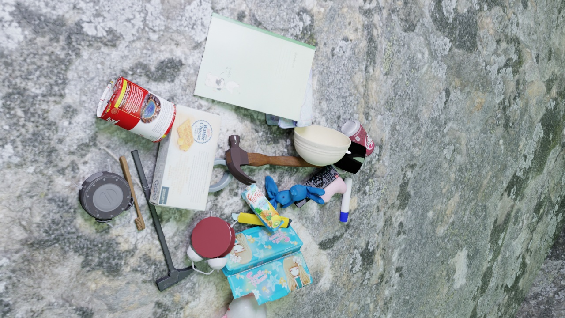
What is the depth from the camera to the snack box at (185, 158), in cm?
84.6
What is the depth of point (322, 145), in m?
1.009
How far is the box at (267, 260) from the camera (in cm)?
99.5
